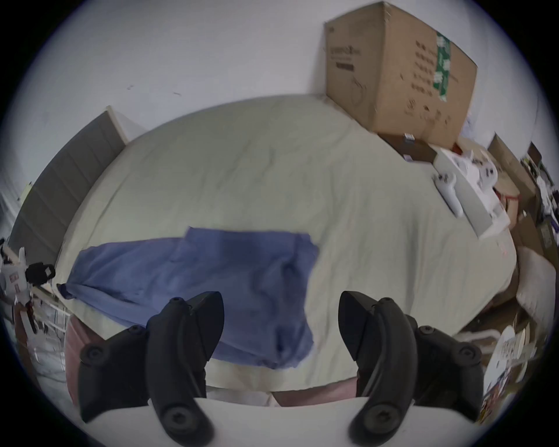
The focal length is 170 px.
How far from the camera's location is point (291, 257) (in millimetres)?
230

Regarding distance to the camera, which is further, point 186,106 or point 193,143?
point 186,106

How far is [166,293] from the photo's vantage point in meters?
0.21

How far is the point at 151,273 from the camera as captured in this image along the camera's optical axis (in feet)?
0.75

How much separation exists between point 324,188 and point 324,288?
0.19 m

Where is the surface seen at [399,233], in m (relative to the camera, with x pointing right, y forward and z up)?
(0.211, 0.240, -0.017)

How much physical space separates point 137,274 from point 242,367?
249mm

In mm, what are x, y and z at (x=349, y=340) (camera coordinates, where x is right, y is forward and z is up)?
(45, 83, -75)

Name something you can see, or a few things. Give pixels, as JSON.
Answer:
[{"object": "brown cardboard box", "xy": [399, 75]}]

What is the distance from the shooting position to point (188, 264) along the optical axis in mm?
234

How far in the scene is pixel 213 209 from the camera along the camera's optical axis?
0.980 ft

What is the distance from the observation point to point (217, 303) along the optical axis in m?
0.10

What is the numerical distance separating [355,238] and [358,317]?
182 millimetres

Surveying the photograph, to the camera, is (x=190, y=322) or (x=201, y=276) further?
(x=201, y=276)

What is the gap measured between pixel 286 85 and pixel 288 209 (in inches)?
36.99

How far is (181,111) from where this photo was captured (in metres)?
0.80

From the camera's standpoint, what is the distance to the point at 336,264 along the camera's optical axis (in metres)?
0.22

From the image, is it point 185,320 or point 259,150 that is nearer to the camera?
point 185,320
